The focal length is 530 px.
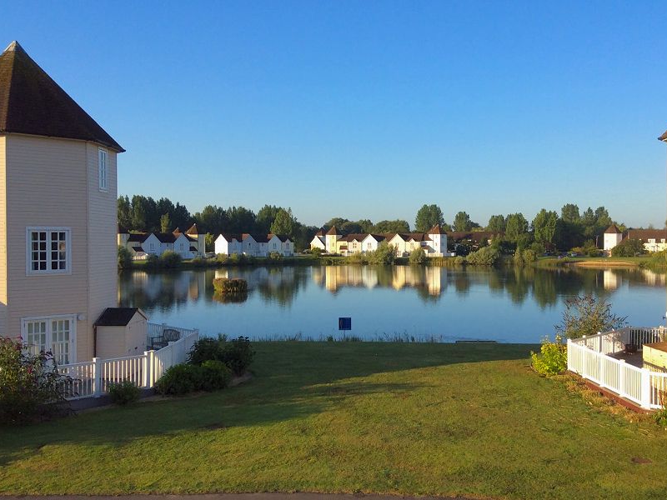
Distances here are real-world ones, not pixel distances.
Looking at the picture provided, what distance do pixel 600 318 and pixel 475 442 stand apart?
9557mm

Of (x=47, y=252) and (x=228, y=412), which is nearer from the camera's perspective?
(x=228, y=412)

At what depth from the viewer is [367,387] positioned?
12889 millimetres

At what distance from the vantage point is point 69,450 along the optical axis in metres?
8.45

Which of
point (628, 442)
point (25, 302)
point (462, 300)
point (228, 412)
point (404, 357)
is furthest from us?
point (462, 300)

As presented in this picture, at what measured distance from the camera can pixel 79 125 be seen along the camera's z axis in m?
14.8

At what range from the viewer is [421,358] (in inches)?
695

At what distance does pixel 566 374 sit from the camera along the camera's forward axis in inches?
535

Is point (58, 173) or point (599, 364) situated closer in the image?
point (599, 364)

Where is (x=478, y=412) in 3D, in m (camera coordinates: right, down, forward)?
(2.91, 3.24, 10.48)

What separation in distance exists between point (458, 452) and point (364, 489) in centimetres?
199

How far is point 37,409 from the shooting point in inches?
396

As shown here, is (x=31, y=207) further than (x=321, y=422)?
Yes

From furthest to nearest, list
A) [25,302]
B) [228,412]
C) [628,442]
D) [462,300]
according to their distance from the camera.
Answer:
[462,300] > [25,302] > [228,412] > [628,442]

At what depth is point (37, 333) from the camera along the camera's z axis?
1393 centimetres

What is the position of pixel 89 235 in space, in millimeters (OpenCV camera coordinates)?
(-6763, -404, 14834)

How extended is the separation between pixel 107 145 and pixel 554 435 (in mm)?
13963

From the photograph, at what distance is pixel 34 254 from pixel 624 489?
1392 centimetres

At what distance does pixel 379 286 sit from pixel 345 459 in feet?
173

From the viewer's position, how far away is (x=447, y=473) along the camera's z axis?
7.35 metres

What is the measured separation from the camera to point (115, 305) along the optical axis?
16.3m

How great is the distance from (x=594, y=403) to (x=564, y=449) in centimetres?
316

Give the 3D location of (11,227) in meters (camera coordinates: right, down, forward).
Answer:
(-8.17, -0.58, 13.61)
